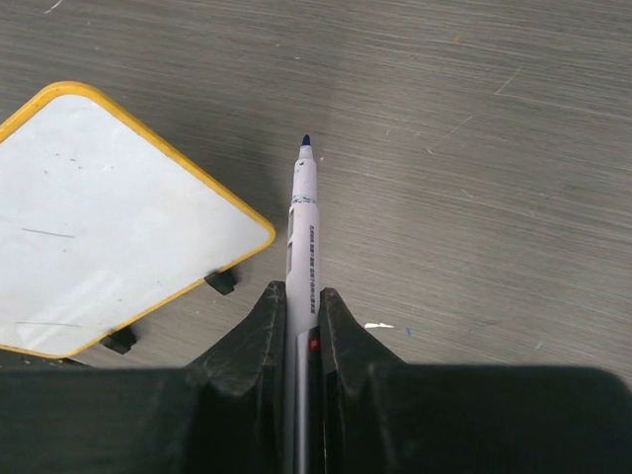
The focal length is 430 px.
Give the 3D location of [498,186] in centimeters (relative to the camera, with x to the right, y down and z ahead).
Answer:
(15.5, -4.3, 36.5)

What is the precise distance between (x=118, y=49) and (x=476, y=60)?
0.333 meters

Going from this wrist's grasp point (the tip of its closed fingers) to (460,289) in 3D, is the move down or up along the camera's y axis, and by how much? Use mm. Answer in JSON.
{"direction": "down", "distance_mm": 28}

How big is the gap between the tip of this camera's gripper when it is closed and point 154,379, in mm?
116

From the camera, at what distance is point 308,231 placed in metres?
0.134

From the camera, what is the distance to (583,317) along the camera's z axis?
368 millimetres

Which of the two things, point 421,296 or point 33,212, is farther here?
point 421,296

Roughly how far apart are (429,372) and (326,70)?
1.238 feet

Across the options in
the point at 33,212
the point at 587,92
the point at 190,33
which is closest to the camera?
the point at 33,212

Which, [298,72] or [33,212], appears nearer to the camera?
[33,212]

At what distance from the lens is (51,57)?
1.410ft

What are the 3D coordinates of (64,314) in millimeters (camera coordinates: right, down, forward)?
(-237, 73, 398)

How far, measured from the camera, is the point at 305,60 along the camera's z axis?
14.94 inches

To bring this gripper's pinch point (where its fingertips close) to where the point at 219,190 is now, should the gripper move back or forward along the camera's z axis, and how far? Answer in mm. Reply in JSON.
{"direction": "forward", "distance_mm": 169}

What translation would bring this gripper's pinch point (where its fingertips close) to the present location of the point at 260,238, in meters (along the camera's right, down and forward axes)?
(-0.045, -0.018, 0.231)

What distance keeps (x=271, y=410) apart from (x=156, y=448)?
4.8 centimetres

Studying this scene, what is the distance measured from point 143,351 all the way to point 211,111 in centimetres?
27.0

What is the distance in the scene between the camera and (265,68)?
0.388 meters

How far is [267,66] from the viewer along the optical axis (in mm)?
387

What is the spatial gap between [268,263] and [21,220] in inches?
8.11

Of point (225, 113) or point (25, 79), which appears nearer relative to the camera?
point (225, 113)

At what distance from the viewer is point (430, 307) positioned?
1.294 feet

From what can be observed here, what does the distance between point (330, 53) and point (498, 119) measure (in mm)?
154

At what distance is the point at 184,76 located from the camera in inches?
15.94

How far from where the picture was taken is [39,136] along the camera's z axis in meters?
0.246

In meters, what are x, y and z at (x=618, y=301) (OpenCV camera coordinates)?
(0.257, 0.055, 0.360)

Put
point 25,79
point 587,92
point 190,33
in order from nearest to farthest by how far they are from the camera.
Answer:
point 587,92 < point 190,33 < point 25,79
